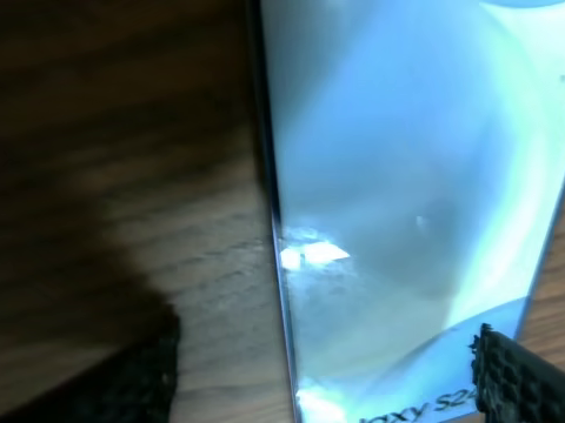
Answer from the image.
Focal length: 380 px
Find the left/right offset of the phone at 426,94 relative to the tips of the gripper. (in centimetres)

Right: 2.1 centimetres.

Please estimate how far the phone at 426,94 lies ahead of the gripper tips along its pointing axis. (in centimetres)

About 1.0 centimetres.

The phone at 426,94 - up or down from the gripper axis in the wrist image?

Up.

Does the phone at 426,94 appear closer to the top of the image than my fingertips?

Yes.

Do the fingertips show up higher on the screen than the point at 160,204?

No.

